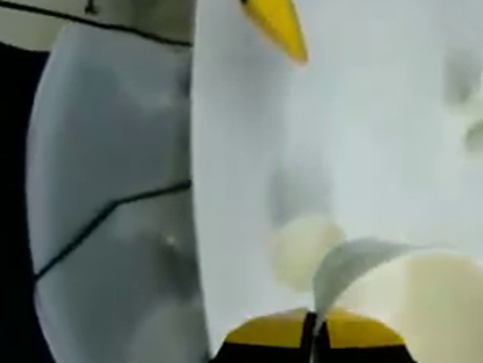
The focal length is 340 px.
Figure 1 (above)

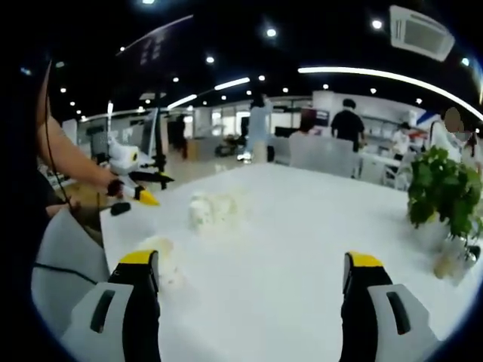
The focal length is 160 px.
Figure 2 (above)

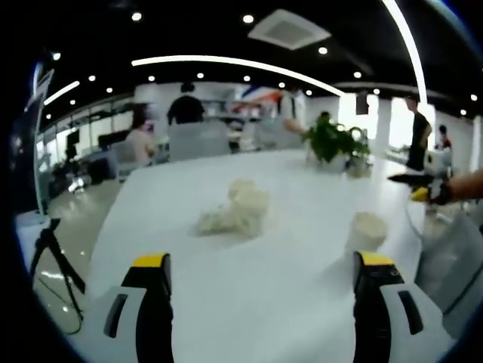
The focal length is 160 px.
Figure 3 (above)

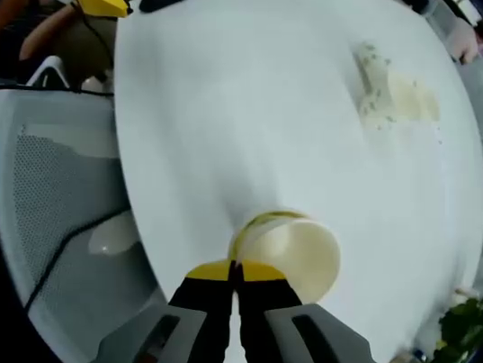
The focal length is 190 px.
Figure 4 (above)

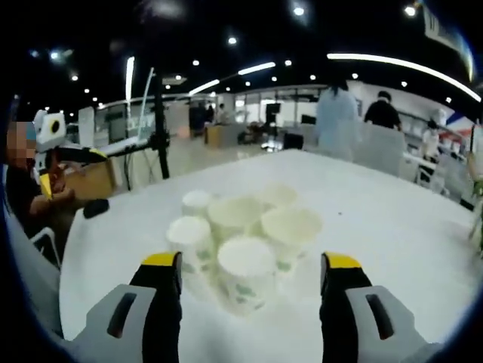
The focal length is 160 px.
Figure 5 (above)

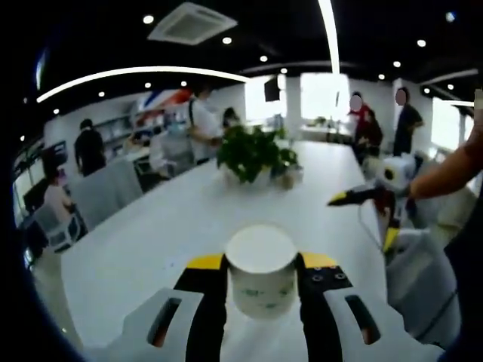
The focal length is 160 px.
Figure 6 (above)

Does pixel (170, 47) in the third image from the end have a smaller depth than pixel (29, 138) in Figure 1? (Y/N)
Y
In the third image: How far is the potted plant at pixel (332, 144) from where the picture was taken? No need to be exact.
about 74 cm
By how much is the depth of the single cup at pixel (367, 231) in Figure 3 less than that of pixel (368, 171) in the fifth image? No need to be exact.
44 cm
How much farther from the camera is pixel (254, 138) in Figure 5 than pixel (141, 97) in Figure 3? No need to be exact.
210 cm
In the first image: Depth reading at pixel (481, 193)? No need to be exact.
about 35 cm
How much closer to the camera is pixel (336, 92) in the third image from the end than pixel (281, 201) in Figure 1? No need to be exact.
16 cm
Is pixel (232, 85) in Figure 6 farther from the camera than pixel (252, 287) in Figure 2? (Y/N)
Y
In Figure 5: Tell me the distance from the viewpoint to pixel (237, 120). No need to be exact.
about 529 cm
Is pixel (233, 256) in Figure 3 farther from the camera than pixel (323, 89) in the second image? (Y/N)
N
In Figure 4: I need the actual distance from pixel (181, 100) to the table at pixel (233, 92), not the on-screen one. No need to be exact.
about 7 cm
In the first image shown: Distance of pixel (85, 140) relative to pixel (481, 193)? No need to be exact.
about 45 cm
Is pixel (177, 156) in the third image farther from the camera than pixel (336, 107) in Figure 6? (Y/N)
N
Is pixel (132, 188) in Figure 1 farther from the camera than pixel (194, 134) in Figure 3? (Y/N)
N
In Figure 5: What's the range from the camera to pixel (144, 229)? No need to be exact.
about 26 cm
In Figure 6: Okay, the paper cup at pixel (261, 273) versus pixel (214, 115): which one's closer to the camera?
the paper cup at pixel (261, 273)
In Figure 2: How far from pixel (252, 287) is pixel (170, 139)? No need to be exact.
about 585 cm
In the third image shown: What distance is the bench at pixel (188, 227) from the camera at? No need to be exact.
about 36 cm
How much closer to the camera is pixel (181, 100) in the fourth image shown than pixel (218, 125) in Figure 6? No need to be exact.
115 cm
